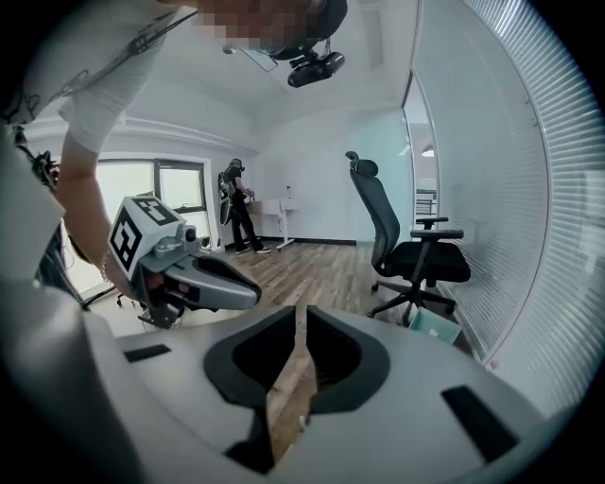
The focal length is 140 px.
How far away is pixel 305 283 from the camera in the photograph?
1.388 meters

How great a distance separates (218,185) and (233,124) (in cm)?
155.0

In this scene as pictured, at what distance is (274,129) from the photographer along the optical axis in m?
2.595

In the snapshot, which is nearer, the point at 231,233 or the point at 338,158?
the point at 338,158

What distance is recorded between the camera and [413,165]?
174.0cm

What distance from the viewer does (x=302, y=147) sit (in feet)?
7.999

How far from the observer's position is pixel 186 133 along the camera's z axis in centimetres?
146.3

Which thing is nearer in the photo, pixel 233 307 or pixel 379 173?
pixel 233 307

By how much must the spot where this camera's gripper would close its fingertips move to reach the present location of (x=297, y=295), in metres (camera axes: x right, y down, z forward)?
(-0.037, 0.464, 1.089)

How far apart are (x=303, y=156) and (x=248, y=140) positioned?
5.009 feet

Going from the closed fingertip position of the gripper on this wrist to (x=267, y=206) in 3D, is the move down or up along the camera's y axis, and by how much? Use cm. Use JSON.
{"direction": "up", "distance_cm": 57.7}

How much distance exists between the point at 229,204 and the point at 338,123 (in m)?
2.342

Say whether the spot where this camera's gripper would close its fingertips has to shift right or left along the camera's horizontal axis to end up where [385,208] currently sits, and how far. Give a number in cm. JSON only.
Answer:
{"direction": "right", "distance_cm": 57.2}

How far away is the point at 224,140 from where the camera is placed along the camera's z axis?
2.031 metres

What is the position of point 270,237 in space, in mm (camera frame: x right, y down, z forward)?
(-742, 20, 3286)

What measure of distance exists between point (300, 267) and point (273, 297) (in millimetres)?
635

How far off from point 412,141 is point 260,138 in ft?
9.979

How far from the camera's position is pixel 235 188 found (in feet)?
7.129

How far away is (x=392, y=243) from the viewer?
2.812ft

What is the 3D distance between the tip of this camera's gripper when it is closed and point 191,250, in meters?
0.166

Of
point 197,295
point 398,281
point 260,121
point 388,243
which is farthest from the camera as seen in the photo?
point 260,121

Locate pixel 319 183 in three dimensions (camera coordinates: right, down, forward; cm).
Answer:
(30.4, -96.7, 248.1)

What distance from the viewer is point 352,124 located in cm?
196.9

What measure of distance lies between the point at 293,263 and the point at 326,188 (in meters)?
1.446

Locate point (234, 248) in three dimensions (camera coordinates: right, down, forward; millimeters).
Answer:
(-1433, 240, 2841)

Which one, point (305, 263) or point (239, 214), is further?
point (239, 214)

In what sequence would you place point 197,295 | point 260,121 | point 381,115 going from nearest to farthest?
point 197,295
point 381,115
point 260,121
